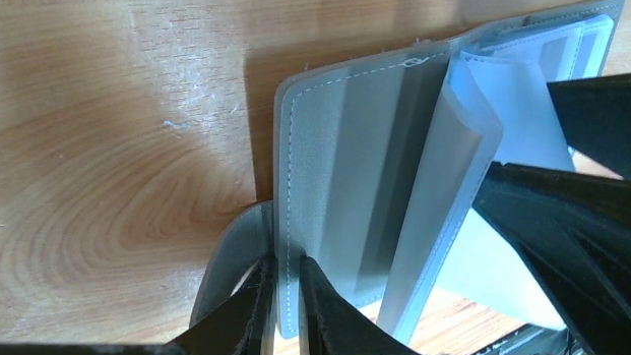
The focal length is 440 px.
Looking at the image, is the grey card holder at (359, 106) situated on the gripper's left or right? right
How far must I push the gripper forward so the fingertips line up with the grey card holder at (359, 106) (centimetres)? about 2.0 centimetres
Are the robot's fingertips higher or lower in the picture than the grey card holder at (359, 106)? lower
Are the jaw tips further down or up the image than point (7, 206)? down
